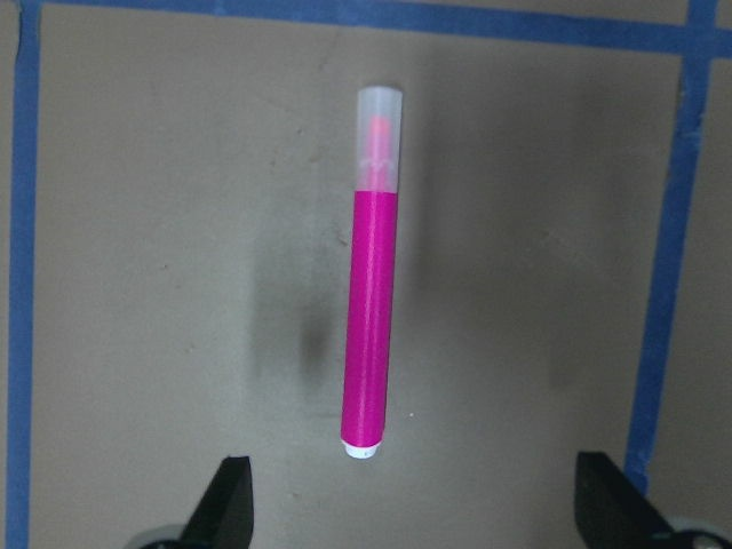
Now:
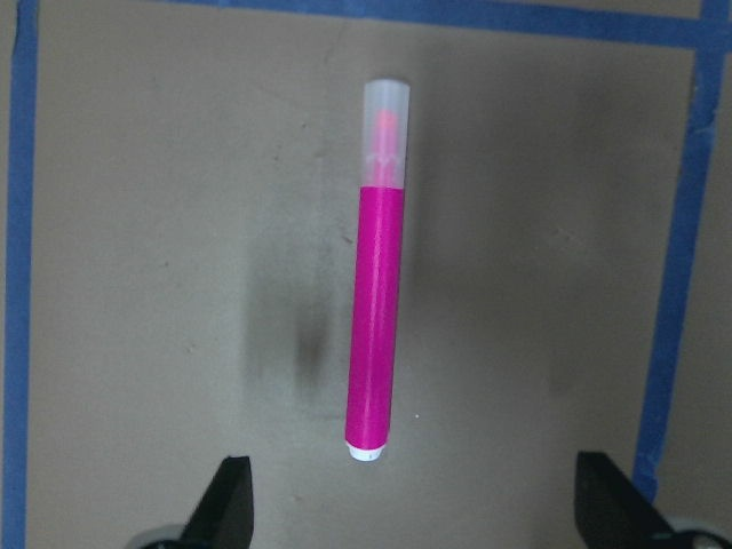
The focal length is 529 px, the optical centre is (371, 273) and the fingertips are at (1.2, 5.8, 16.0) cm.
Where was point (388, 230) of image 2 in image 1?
[381, 233]
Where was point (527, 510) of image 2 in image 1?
[522, 507]
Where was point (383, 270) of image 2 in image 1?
[377, 272]
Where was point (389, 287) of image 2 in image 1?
[383, 289]
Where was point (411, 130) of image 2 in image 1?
[404, 136]
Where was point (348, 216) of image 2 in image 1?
[343, 220]
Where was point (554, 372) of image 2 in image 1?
[547, 371]
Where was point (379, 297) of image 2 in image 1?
[373, 298]
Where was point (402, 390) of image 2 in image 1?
[397, 389]
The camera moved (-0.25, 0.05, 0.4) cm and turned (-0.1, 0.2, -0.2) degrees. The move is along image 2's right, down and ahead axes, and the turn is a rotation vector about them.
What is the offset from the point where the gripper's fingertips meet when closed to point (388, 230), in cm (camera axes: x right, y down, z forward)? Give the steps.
Match in image 1: (381, 233)
Lens distortion: small
Corrected for the turn = (381, 233) rotated by (0.1, -0.2, 0.2) degrees = (379, 232)
Disparity in x = 379 - 388 = -9 px, too small to triangulate
Depth by eye: about 17.8 cm
Right of the camera = (x - centre x) * depth / focal length = (388 - 371) * 17.8 / 529 = 0.6 cm
Down from the camera = (y - centre y) * depth / focal length = (230 - 273) * 17.8 / 529 = -1.4 cm
Offset = (right, down, depth) - fingertips = (0.6, -1.4, 17.8) - (1.2, 5.8, 16.0) = (-0.6, -7.2, 1.8) cm
If I closed now, would that point be between the fingertips? no
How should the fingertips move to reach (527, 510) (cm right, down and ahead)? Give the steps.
Match in image 1: (522, 507)
Lens distortion: small
Corrected for the turn = (522, 507) rotated by (0.1, -0.2, 0.2) degrees = (519, 506)
Disparity in x = 519 - 527 = -8 px, too small to triangulate
Depth by eye: about 19.4 cm
Right of the camera = (x - centre x) * depth / focal length = (527 - 371) * 19.4 / 529 = 5.7 cm
Down from the camera = (y - centre y) * depth / focal length = (510 - 273) * 19.4 / 529 = 8.7 cm
Offset = (right, down, depth) - fingertips = (5.7, 8.7, 19.4) - (1.2, 5.8, 16.0) = (4.5, 2.9, 3.4) cm
If I closed now, would that point be between the fingertips? no
